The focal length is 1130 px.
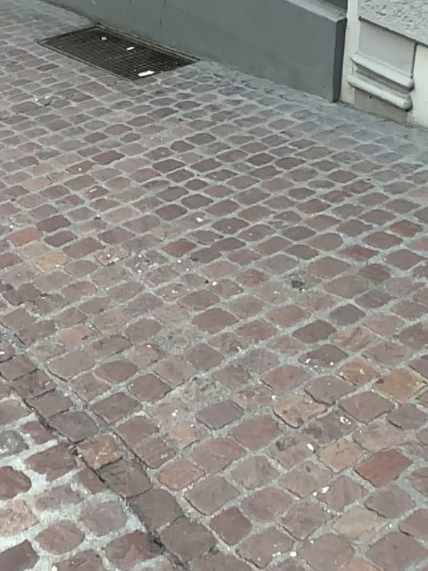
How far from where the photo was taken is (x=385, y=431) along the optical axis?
251cm

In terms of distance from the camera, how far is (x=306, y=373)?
2.73m

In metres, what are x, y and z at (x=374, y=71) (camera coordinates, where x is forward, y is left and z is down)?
(4.00, -0.56, -0.75)

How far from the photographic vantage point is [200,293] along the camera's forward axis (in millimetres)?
3092

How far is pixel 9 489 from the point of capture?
7.98 feet

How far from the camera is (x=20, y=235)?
3.50 metres

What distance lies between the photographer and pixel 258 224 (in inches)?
134

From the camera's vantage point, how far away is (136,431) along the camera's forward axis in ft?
8.55

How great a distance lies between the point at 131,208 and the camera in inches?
141

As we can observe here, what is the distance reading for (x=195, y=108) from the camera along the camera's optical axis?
14.1 feet
